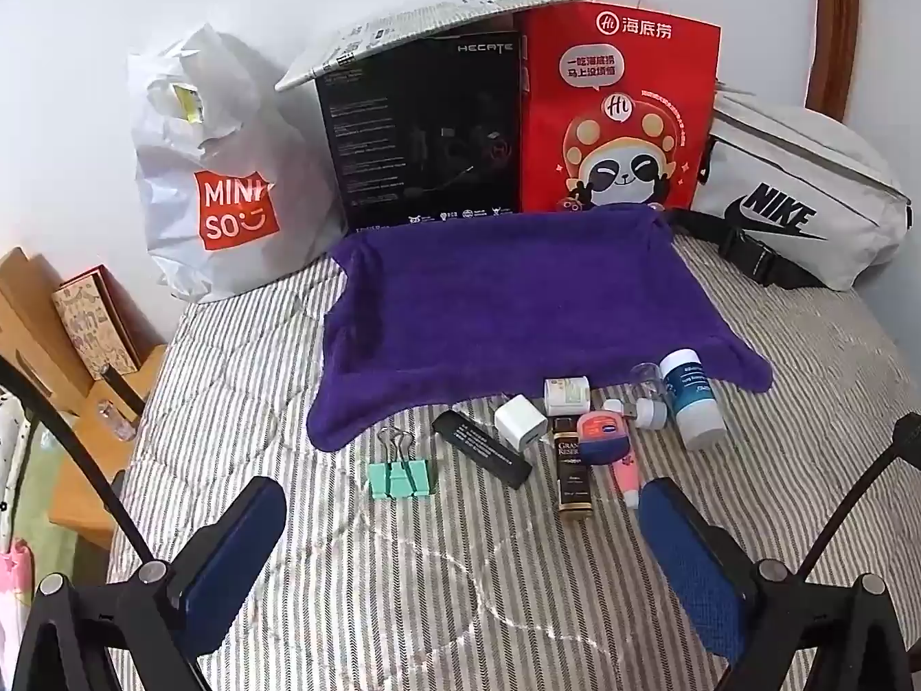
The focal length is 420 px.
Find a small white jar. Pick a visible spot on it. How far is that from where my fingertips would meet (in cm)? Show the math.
Where the fingertips would meet: pixel (462, 469), depth ≈ 13.1 cm
Small white jar: pixel (566, 394), depth ≈ 30.0 cm
Forward = object depth − fingertip depth = 30.0 − 13.1 = 16.9 cm
Right of the fingertips ≈ 7.6 cm
Down from the fingertips ≈ -0.9 cm
Total distance = √(forward² + right² + down²) = √(16.9² + 7.6² + (-0.9)²) = 18.6 cm
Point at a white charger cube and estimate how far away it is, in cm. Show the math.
Pixel: (520, 422)
Edge pixels: (501, 405), (533, 440)
Size in pixels = √((533 − 501)² + (440 − 405)²) = 47 px
Actual size ≈ 3.4 cm
Depth = focal length × actual size ÷ size in pixels = 420 × 3.4 ÷ 47 = 30.4 cm
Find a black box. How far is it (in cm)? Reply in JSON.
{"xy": [422, 123], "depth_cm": 39.2}
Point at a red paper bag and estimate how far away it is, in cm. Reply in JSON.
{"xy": [615, 109], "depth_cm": 37.9}
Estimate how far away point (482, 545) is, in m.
0.259
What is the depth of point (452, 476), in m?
0.294
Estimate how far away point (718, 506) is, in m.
0.255
